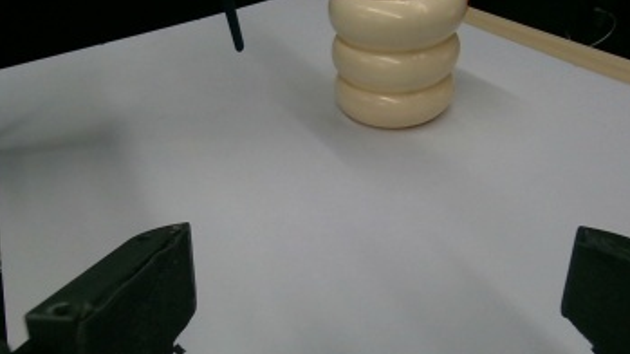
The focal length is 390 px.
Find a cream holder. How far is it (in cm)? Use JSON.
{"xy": [396, 40], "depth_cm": 27.3}
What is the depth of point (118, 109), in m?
0.377
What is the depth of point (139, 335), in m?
0.064
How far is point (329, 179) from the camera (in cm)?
28.7
